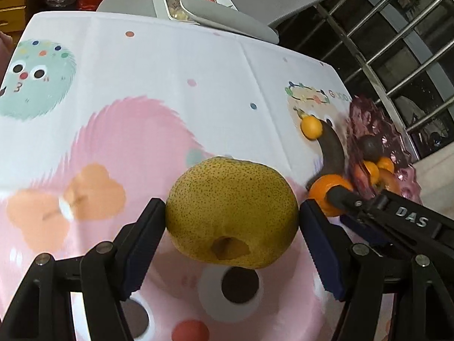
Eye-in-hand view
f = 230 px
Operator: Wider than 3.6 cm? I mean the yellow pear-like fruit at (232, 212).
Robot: yes
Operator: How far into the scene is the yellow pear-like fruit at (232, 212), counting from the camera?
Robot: approx. 3.8 in
